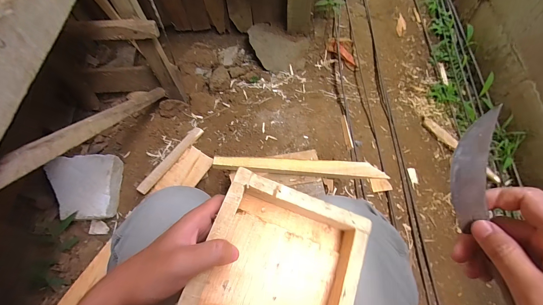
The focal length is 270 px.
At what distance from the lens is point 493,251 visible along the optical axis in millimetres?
204

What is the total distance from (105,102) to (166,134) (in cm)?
33.9

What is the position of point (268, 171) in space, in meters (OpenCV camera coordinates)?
(-0.008, 0.048, 0.665)

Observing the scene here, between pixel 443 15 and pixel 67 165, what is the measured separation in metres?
1.648

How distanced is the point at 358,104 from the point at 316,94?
16.5 centimetres

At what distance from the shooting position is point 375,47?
1.156 m

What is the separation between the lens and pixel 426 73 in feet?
3.743

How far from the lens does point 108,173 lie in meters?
0.824

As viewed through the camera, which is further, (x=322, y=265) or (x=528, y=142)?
(x=528, y=142)

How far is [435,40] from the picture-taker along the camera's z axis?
119.1 cm

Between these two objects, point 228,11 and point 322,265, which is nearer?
point 322,265

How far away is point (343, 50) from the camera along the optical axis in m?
1.124

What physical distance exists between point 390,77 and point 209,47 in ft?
2.603

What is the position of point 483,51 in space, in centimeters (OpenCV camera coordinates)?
(82.0, -39.2, 102.6)

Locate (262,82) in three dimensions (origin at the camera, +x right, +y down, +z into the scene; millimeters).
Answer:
(-34, -268, 1013)

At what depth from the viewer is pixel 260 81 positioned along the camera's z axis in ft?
3.341

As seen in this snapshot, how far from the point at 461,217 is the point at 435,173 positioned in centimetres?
73.4

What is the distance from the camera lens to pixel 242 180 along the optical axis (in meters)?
0.268

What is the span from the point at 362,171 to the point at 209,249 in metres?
0.503

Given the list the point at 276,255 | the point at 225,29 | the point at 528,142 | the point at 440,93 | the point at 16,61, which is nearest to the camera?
the point at 276,255

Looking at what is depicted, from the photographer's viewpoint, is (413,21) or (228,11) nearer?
(228,11)

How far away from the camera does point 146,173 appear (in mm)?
871

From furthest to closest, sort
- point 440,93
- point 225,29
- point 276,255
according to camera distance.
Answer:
point 225,29 > point 440,93 > point 276,255
